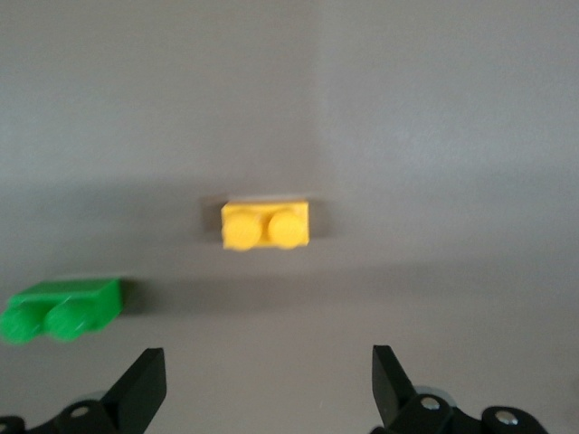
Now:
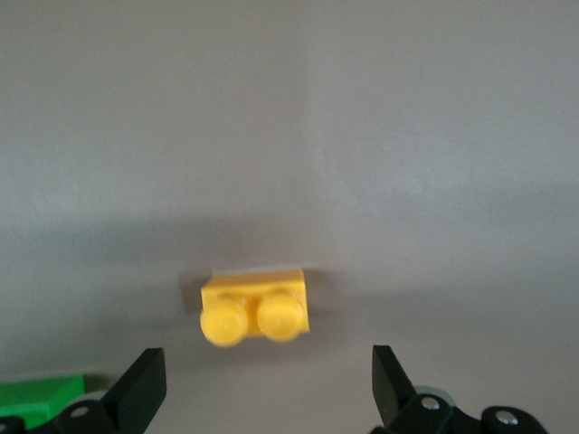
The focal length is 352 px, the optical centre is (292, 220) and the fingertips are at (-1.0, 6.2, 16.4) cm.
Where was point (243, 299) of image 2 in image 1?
[257, 215]
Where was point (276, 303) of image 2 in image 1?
[283, 218]
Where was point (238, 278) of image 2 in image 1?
[251, 202]
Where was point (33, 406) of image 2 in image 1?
[83, 293]
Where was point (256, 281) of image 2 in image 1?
[267, 203]
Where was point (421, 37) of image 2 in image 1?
out of view
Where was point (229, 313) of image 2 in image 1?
[246, 222]
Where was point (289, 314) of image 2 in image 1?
[294, 226]
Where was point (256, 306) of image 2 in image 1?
[267, 221]
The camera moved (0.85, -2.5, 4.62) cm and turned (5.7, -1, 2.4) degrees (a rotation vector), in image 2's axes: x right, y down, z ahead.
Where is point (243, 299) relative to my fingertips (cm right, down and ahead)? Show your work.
In image 1: (257, 215)
Lens distortion: small
With the camera's turn undone = (257, 215) rotated by (-5.7, 1, -2.4) degrees = (264, 251)
Shift in y = 251 - 299 = -48 px
Pixels from centre = 251 - 220 = 31 px
Depth = (focal length * move down - pixels from centre * move ahead) / shift = (352 * (-2.5) - 31 * 4.62) / (-48) = (-880 - 143.22) / (-48) = -1023.22 / (-48) = 21.3 cm
Right of the camera = (x - centre x) * depth / focal length = (243 - 292) * 21.3 / 352 = -3.0 cm
Down from the camera = (y - centre y) * depth / focal length = (299 - 220) * 21.3 / 352 = 4.8 cm
Offset = (right, down, depth) - fingertips = (-3.0, 4.8, 21.3) - (-1.0, 6.2, 16.4) = (-2.0, -1.4, 4.9) cm
Would closing now pinch that exact spot? no
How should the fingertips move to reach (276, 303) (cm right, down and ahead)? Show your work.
In image 1: (283, 218)
Lens distortion: small
With the camera's turn undone = (283, 218) rotated by (-5.7, 1, -2.4) degrees = (290, 253)
Shift in y = 253 - 303 = -50 px
Pixels from centre = 253 - 220 = 33 px
Depth = (focal length * move down - pixels from centre * move ahead) / shift = (352 * (-2.5) - 33 * 4.62) / (-50) = (-880 - 152.46) / (-50) = -1032.46 / (-50) = 20.6 cm
Right of the camera = (x - centre x) * depth / focal length = (276 - 292) * 20.6 / 352 = -0.9 cm
Down from the camera = (y - centre y) * depth / focal length = (303 - 220) * 20.6 / 352 = 4.9 cm
Offset = (right, down, depth) - fingertips = (-0.9, 4.9, 20.6) - (-1.0, 6.2, 16.4) = (0.1, -1.3, 4.2) cm
Would closing now pinch that exact spot? no
